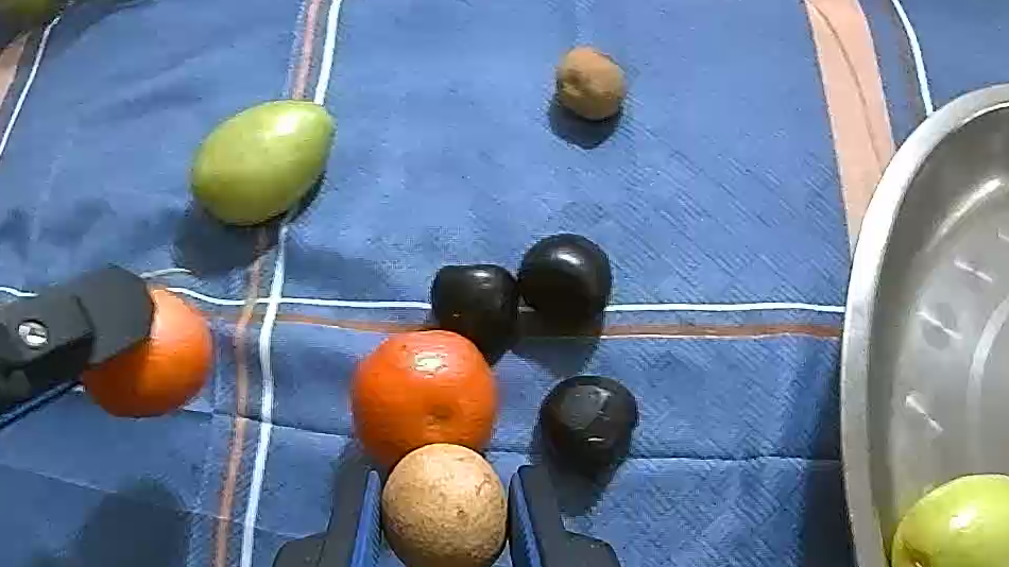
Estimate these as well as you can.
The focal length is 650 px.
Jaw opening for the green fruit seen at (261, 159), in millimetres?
54
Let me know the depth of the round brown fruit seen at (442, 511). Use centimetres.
11.3
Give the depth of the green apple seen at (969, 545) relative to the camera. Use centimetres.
11.4
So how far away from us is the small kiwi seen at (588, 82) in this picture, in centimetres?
19.8
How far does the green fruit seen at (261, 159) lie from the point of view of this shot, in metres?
0.205
